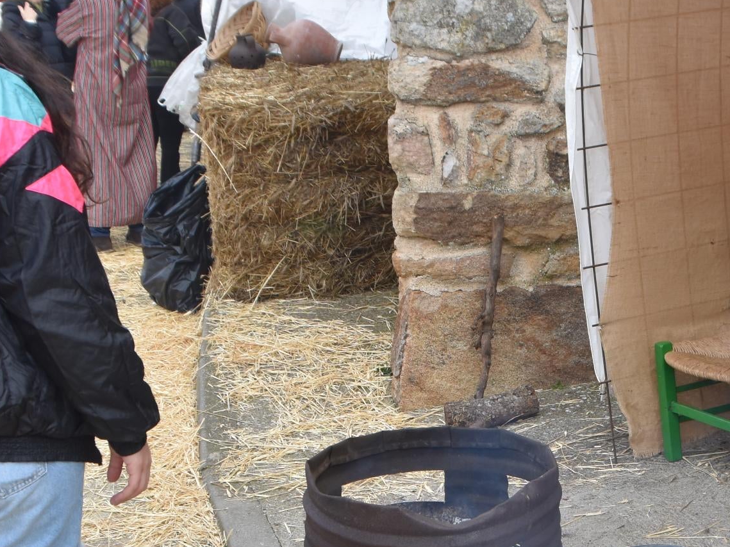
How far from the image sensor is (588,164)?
4.29 metres

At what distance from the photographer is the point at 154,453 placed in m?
5.15

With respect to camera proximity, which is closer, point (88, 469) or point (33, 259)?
point (33, 259)

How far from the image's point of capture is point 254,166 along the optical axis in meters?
7.16

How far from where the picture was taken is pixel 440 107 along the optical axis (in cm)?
512

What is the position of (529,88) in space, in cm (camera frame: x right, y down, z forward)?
(65, -73, 510)

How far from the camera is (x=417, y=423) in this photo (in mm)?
5146

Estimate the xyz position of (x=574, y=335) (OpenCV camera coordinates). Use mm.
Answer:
(865, 255, 5329)

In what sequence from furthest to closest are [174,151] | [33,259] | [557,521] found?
[174,151]
[557,521]
[33,259]

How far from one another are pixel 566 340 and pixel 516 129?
0.89 m

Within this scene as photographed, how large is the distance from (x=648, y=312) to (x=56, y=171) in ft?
9.05

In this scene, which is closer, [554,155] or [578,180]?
[578,180]

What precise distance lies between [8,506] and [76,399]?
218 mm

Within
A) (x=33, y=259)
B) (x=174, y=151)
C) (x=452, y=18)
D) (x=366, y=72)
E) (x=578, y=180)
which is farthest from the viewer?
(x=174, y=151)

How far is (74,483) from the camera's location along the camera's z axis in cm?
235

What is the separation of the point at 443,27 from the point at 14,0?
6.86m

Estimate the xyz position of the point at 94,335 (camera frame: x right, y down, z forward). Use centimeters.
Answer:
(-44, 10, 219)

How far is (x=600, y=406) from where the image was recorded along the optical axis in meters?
5.12

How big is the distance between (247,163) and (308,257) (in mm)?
619

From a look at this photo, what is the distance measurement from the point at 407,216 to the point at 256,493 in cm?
130

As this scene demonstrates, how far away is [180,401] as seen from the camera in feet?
19.3

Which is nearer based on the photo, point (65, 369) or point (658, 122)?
point (65, 369)

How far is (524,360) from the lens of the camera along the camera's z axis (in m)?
5.32
